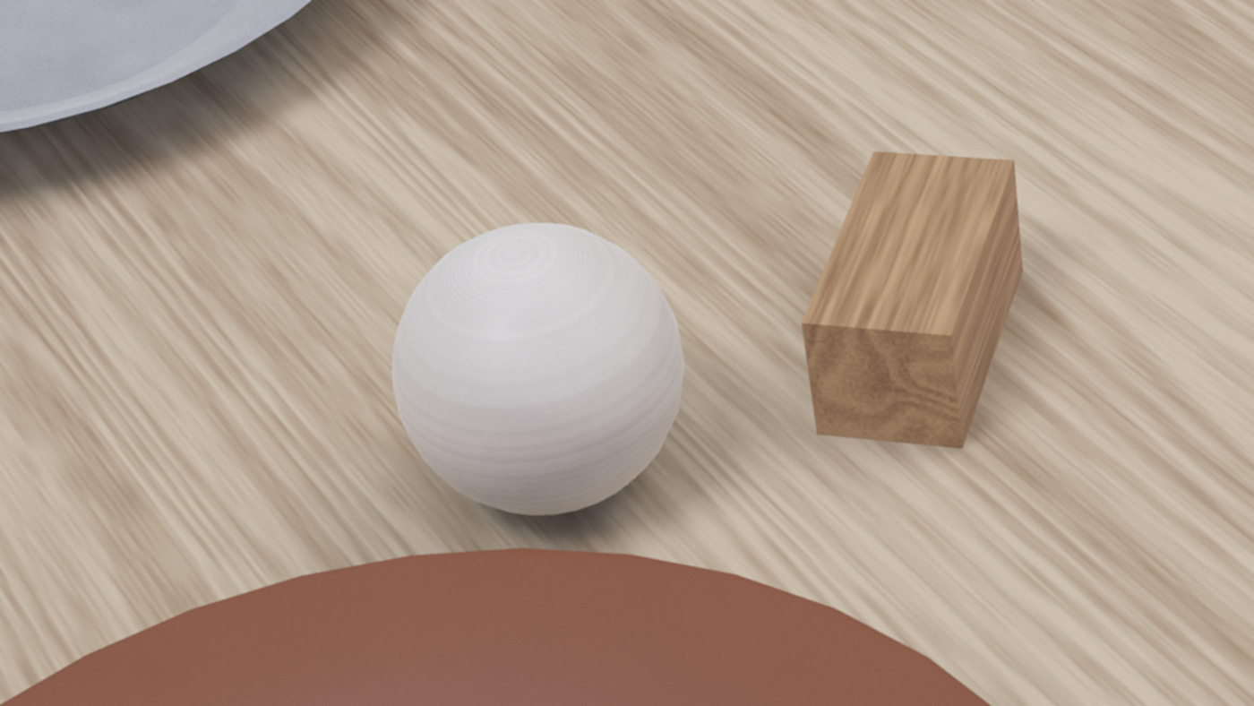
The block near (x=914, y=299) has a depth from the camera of 22.0 inches.
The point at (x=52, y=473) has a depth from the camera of 23.7 inches.
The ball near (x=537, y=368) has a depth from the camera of 20.9 inches.
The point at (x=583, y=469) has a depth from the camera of 21.3 inches.
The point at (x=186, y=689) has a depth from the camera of 20.6 inches.
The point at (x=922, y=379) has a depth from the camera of 22.0 inches.
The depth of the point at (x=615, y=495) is 22.5 inches.
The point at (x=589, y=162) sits 26.0 inches from the camera.
